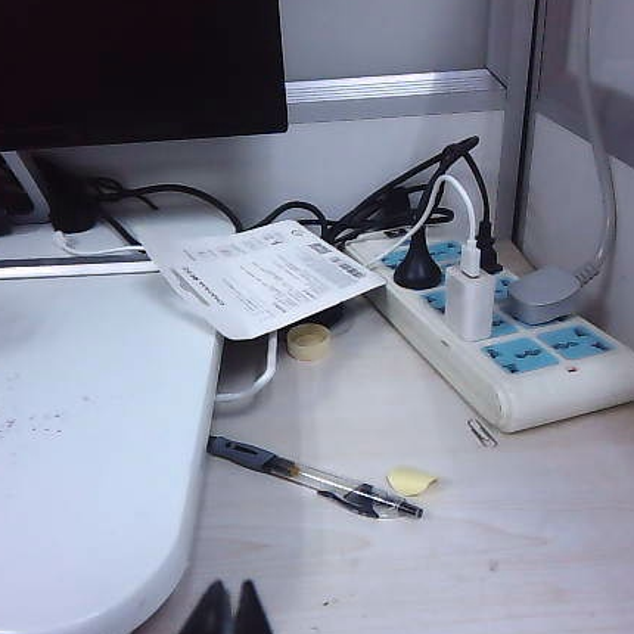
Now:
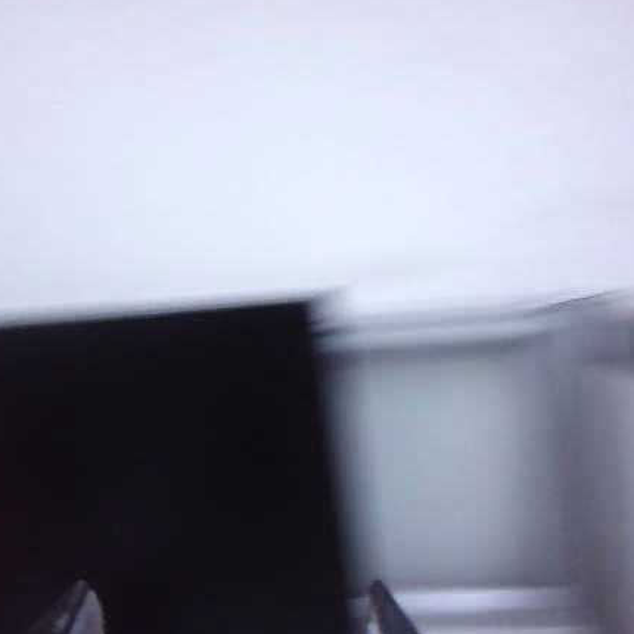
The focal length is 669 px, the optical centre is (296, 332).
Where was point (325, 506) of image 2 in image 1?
out of view
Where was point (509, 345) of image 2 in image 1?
out of view
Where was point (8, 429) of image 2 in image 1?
out of view
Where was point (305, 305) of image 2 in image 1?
out of view
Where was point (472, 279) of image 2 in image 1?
out of view
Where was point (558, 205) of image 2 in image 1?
out of view
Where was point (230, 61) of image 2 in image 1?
out of view
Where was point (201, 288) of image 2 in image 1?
out of view
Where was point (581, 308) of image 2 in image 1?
out of view
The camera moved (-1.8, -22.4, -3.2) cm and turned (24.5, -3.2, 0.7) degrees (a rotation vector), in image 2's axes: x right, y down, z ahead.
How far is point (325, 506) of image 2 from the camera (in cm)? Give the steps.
Match in image 1: out of view, so can't triangulate
Estimated depth ≈ 53.8 cm
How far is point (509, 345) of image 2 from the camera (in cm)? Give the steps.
Match in image 1: out of view, so can't triangulate
Estimated depth ≈ 65.9 cm
